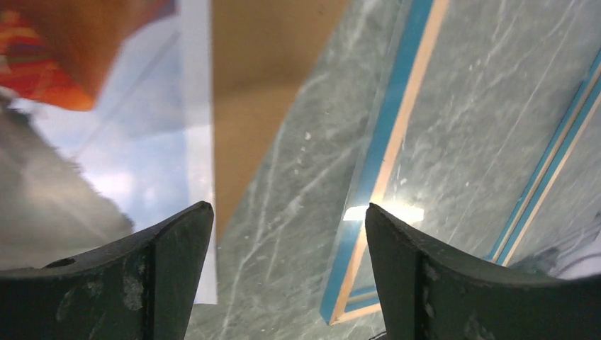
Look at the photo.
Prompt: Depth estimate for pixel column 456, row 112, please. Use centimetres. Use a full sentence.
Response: Along the camera's viewing axis, pixel column 456, row 112 is 30.0 cm out.

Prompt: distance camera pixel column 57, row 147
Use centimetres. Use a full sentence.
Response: Pixel column 57, row 147 is at a depth of 16.3 cm.

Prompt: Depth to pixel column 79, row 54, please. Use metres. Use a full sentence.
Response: Pixel column 79, row 54 is at a depth of 0.149 m.

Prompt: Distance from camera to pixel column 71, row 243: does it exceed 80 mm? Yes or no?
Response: yes

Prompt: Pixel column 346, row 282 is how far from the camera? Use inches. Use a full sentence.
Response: Seen from the camera, pixel column 346, row 282 lies at a depth of 12.1 in.

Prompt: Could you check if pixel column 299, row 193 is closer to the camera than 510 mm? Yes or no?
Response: yes

